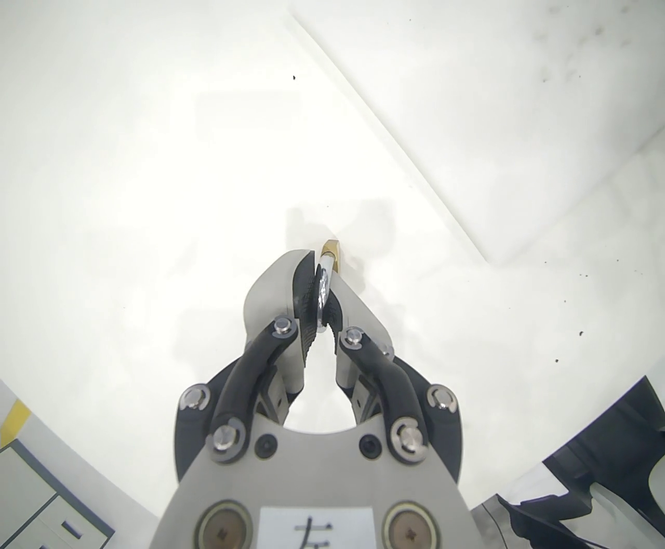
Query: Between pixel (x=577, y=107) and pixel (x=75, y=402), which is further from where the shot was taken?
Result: pixel (x=75, y=402)
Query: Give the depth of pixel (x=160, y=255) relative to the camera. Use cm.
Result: 17.2
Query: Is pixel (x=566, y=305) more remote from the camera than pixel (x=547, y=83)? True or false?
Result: True.
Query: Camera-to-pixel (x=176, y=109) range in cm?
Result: 15.1
